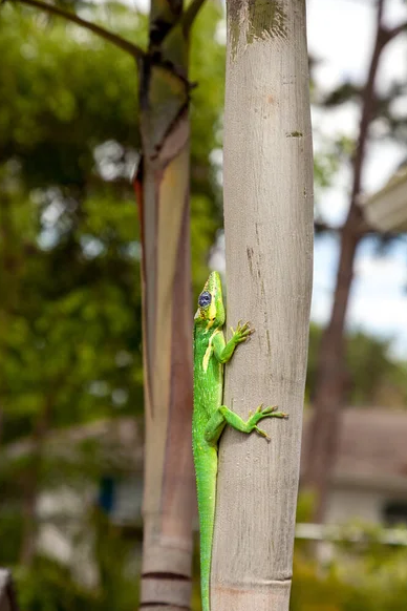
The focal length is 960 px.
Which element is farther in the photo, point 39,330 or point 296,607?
point 39,330

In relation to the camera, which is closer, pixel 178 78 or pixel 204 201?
pixel 178 78

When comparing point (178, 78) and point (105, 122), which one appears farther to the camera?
point (105, 122)

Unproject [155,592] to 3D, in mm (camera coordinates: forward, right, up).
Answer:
(3120, -155, -933)

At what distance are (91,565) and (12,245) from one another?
3781 mm

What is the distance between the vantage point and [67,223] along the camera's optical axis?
10.3 metres

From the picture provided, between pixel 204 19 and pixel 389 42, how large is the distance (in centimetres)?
456

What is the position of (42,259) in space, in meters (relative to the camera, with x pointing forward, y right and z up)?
(10.62, -1.78, 0.50)

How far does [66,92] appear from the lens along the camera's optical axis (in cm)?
995

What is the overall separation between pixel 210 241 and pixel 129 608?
4.38m

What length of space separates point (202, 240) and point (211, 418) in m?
7.51

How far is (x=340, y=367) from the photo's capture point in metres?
15.4

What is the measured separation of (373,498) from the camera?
19.8 m

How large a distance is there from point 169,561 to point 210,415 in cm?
95

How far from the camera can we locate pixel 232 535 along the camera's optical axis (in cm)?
202

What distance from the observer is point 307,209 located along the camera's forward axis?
2.10 m

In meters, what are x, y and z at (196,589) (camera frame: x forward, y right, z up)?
(7.81, -0.06, -2.31)

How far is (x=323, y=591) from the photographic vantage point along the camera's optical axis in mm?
7925

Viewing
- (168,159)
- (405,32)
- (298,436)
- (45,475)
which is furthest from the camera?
(405,32)

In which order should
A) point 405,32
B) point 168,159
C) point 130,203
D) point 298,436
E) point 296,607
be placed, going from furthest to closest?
point 405,32, point 130,203, point 296,607, point 168,159, point 298,436

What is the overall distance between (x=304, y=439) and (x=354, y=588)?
11.7 metres

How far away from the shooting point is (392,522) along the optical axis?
1984cm

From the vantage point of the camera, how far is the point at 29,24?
9.82 meters
